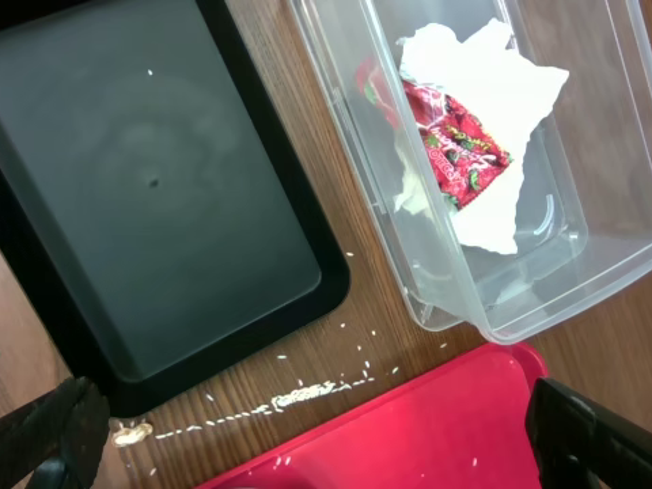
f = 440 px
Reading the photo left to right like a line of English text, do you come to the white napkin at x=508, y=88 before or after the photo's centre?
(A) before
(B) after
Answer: B
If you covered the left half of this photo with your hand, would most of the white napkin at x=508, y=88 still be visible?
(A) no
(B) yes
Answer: B
